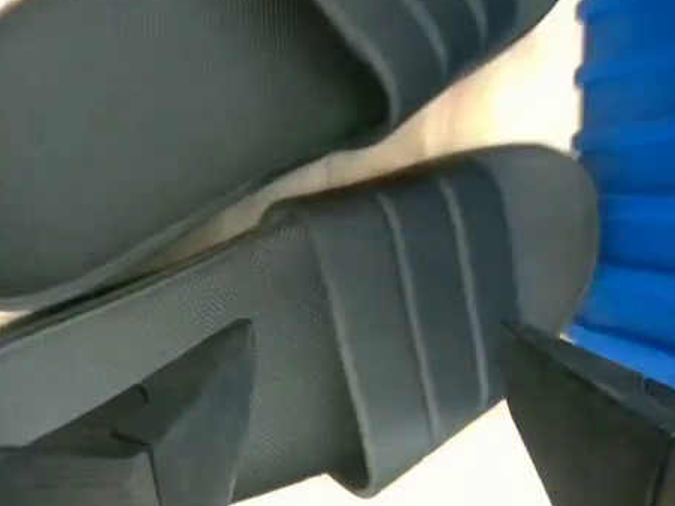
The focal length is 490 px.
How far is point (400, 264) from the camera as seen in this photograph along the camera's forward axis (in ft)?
0.533

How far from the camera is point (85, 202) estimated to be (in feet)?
0.492

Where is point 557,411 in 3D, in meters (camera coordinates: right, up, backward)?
(0.038, -0.027, -0.083)

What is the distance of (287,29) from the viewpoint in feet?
0.514

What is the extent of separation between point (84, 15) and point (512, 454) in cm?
26.7

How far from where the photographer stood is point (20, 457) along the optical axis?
0.036 meters

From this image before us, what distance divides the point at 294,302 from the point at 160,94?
0.077 metres

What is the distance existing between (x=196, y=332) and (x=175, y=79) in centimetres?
8.1

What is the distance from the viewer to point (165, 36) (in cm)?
14.7

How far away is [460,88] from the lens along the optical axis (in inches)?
8.63

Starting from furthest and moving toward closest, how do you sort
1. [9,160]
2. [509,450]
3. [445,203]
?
[509,450]
[445,203]
[9,160]

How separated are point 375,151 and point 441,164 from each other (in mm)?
30

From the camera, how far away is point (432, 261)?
16.9 cm

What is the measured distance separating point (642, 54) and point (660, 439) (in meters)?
0.190

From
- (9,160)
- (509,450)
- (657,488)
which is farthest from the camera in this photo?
(509,450)

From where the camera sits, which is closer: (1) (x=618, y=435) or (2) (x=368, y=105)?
(1) (x=618, y=435)

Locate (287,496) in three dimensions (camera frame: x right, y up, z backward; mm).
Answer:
(-22, -109, -216)

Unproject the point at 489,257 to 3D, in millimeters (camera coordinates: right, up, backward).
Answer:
(58, -2, -185)

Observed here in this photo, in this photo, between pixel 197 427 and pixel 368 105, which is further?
pixel 368 105

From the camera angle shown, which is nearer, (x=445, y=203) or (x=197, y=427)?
(x=197, y=427)

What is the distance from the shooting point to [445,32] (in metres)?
0.162

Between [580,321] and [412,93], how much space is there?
149 mm

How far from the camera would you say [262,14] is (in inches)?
6.05
